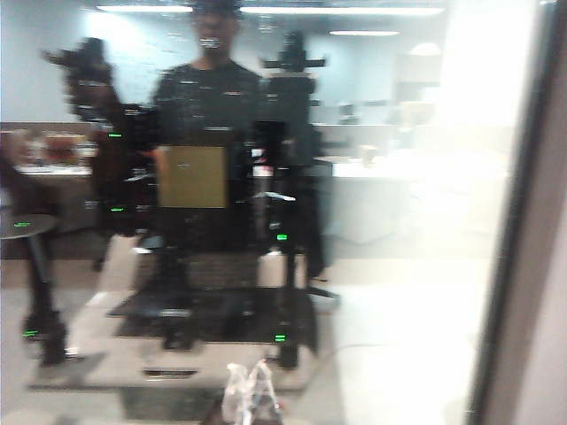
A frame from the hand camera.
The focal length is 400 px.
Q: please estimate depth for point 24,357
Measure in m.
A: Approximately 1.101m.
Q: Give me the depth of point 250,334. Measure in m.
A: Approximately 1.182m.
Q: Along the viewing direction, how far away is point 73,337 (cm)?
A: Approximately 117.0cm.
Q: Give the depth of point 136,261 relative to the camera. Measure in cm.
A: Approximately 147.3cm.
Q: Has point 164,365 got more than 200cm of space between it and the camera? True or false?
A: False.
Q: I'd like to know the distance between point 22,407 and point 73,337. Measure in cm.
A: Approximately 24.7cm.
